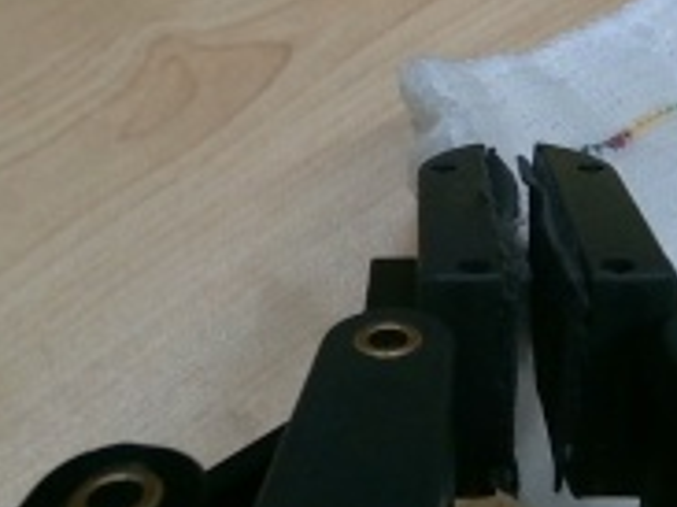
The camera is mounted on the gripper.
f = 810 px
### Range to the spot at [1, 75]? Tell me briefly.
It's about 168 mm away.

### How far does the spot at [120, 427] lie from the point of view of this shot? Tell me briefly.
135 mm from the camera.

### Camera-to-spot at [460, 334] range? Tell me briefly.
It's roughly 86 mm from the lens.

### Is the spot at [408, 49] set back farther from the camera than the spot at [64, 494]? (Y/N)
Y.

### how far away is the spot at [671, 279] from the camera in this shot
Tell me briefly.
Close to 80 mm.

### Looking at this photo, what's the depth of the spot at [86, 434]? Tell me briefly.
Roughly 134 mm.

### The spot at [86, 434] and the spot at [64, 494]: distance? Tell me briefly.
Looks like 72 mm.

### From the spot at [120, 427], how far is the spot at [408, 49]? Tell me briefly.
The distance is about 91 mm.

